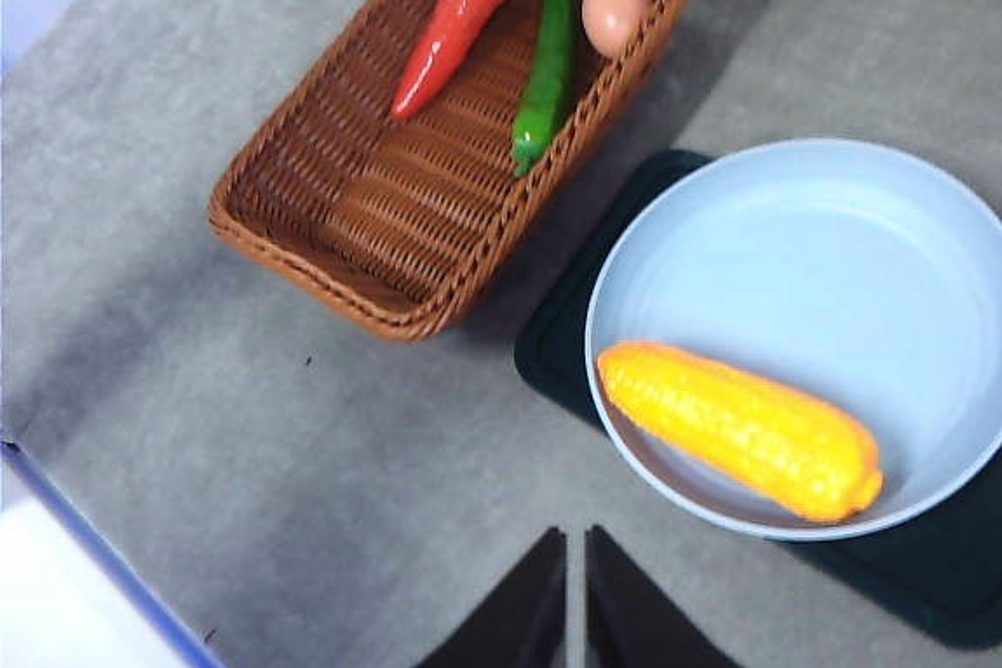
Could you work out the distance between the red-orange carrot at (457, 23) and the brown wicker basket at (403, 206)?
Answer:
11.9 centimetres.
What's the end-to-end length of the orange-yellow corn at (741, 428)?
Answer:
13.7 centimetres.
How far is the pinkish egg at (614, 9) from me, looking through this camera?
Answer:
45.4 centimetres.
